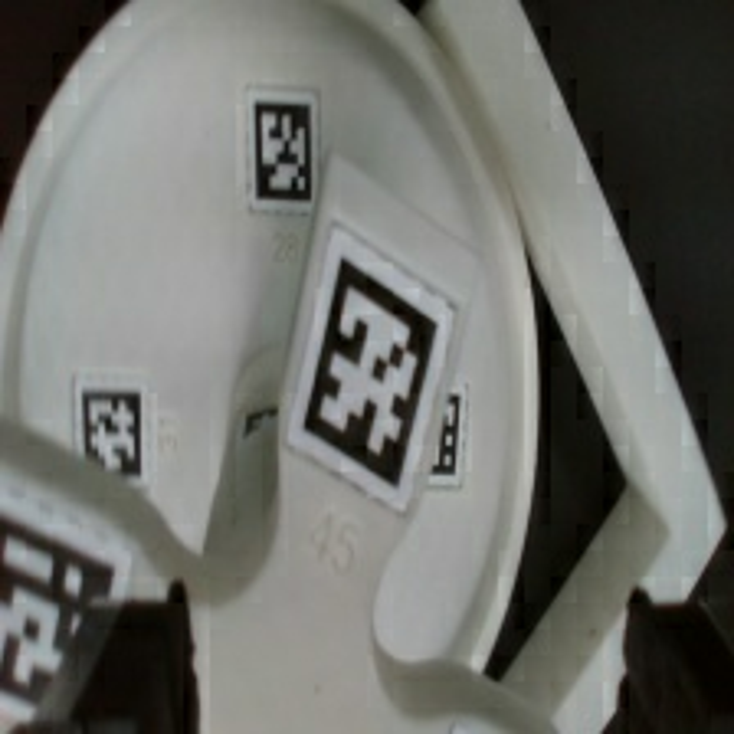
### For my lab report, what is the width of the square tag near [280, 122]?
2.4 cm

